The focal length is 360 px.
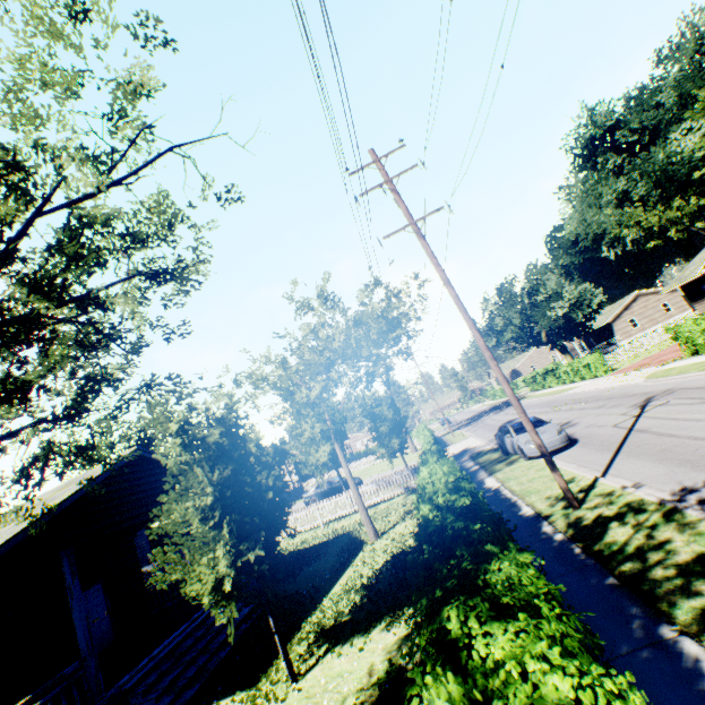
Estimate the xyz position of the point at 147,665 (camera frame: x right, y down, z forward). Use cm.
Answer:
(-533, 815, 945)

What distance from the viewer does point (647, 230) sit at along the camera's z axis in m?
57.2

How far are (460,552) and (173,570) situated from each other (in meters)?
5.82

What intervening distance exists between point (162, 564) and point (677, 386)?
70.0 ft

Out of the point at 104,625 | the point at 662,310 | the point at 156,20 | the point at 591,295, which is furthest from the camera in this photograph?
the point at 662,310

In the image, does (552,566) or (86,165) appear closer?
(86,165)

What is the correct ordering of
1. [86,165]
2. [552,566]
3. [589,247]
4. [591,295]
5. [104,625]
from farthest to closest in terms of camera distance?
[589,247], [591,295], [104,625], [552,566], [86,165]

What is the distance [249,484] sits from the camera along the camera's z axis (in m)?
8.12

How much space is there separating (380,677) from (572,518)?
217 inches

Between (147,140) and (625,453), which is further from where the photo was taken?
(625,453)

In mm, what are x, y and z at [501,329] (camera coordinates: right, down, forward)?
(17159, -2614, 41691)

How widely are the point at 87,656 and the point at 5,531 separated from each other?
3526mm

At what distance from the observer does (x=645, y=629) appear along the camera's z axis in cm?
474

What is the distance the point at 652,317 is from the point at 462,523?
63.7 meters

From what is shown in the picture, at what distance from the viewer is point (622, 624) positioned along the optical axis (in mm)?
4990

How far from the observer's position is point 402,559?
11491mm

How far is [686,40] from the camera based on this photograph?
49414 mm

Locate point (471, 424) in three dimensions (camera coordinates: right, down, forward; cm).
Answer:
(1540, 938, 4712)

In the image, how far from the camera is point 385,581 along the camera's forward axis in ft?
34.3

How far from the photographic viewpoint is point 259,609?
496 inches

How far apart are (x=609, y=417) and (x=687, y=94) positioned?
64608mm

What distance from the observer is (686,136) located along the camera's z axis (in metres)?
50.8

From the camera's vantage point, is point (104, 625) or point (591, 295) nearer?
point (104, 625)
